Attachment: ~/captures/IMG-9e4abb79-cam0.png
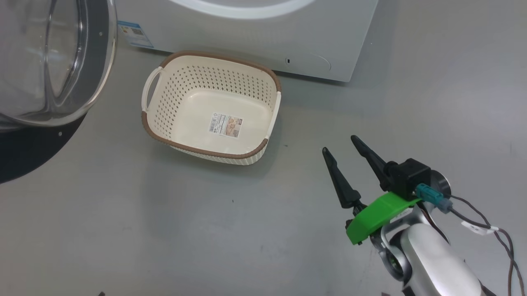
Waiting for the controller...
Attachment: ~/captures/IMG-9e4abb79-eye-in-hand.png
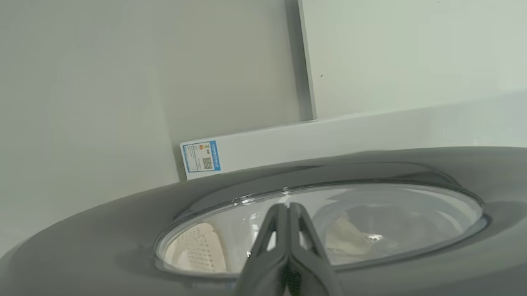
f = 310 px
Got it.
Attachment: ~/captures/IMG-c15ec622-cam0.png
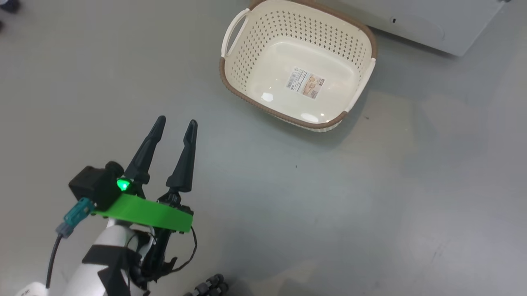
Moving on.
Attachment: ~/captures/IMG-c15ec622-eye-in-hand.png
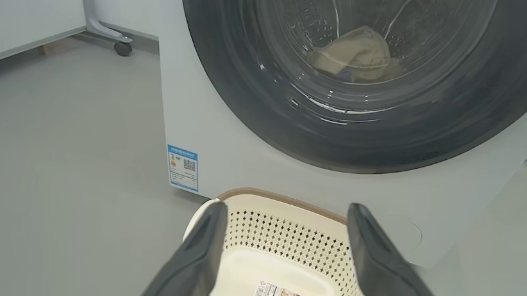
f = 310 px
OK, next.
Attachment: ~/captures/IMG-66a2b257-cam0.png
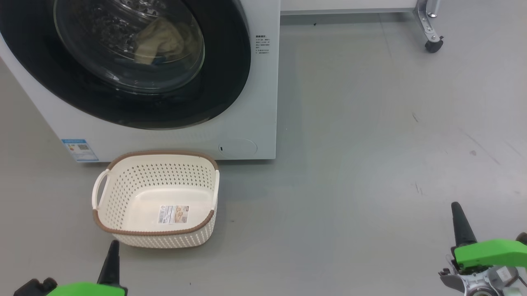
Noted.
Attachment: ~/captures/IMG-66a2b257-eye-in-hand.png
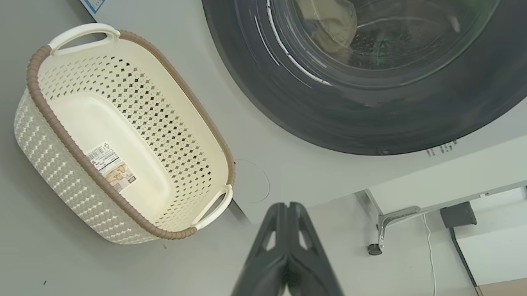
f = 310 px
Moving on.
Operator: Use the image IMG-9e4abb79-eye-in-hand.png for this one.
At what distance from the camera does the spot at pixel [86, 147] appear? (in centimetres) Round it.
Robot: 62 centimeters
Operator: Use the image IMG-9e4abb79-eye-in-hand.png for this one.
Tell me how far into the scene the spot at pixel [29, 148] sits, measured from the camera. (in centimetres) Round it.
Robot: 54 centimeters
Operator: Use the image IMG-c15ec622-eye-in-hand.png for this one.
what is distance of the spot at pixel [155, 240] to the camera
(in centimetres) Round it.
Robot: 63 centimeters
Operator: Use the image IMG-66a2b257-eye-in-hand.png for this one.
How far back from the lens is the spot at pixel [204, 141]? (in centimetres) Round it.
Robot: 59 centimeters
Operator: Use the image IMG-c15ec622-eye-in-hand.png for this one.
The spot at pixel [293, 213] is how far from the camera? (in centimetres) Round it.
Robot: 57 centimeters
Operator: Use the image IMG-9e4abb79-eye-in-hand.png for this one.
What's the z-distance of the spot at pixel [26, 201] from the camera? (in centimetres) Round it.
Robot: 52 centimeters
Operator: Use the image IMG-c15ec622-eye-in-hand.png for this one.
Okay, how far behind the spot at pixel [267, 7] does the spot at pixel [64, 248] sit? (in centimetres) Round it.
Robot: 11 centimeters
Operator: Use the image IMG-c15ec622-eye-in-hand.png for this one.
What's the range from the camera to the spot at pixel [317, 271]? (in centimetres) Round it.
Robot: 60 centimeters
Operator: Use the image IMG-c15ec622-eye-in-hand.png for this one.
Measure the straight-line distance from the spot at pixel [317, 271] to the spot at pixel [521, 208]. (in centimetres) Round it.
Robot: 77 centimeters
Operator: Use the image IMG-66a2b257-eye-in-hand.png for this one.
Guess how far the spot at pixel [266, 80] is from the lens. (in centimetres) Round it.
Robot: 51 centimeters
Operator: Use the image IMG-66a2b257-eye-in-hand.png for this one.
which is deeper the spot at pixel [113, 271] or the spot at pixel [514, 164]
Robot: the spot at pixel [514, 164]
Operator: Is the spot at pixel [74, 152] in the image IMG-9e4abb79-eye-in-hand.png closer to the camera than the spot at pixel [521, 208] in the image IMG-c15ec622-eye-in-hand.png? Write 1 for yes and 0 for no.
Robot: 1
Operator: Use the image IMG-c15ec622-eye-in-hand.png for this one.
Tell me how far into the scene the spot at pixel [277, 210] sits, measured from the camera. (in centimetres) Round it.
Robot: 58 centimeters
